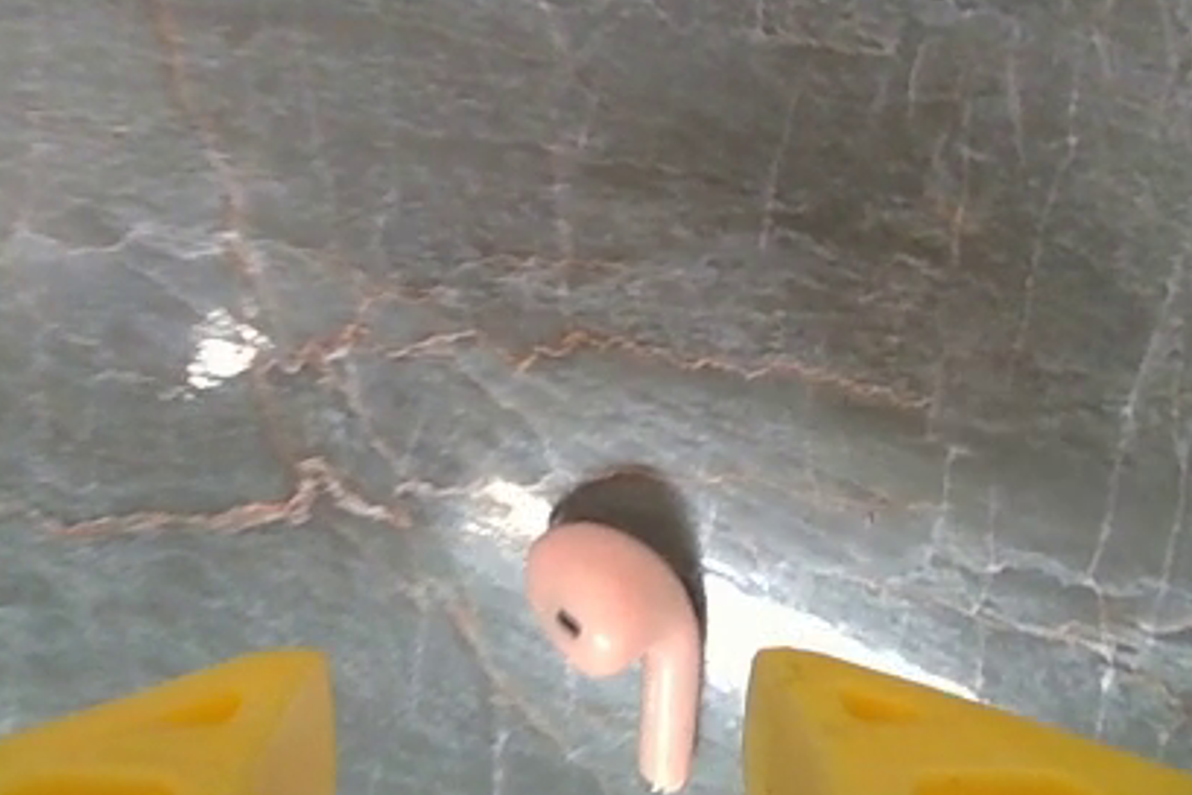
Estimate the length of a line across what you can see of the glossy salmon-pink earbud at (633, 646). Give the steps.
Real size: about 1.3 cm
Endpoints: (590, 676), (691, 607)
Size in the image = sqrt((691 - 590)^2 + (676 - 607)^2) = 122 px
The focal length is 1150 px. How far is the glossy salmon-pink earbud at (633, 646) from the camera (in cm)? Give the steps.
Distance = focal length * real size / size in the image = 1150 * 1.3 / 122 = 12.3 cm
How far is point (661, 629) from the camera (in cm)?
11.9
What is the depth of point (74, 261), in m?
0.136
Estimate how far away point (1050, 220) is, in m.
0.105
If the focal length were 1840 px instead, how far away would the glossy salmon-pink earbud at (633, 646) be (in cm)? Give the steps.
Distance = focal length * real size / size in the image = 1840 * 1.3 / 122 = 19.6 cm
